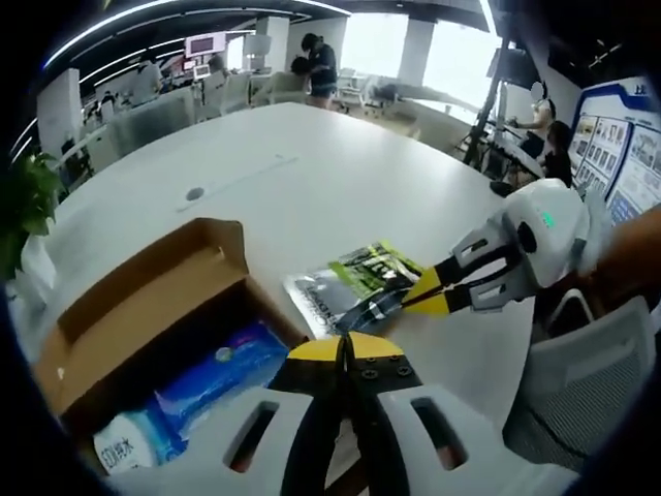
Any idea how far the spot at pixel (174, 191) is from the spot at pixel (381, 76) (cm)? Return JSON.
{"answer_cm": 452.6}
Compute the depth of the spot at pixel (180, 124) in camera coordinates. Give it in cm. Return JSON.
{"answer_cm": 68.2}
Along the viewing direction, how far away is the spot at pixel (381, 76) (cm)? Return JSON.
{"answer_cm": 340.1}
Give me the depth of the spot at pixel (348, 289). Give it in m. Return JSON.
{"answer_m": 0.247}
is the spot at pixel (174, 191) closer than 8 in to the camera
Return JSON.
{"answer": false}
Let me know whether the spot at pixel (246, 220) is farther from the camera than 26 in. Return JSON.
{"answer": false}
